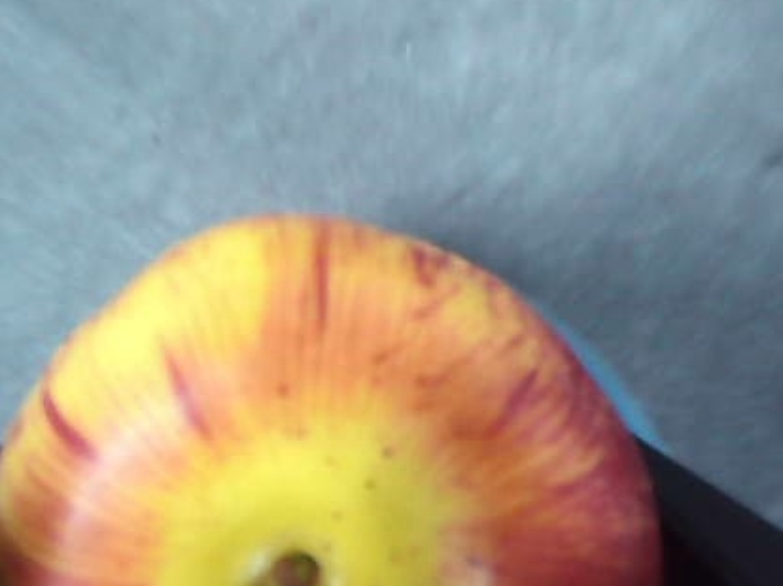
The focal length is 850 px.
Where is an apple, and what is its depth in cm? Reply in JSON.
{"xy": [322, 475], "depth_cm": 7.4}
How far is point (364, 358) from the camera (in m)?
0.075
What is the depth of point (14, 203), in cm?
21.9
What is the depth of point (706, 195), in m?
0.207
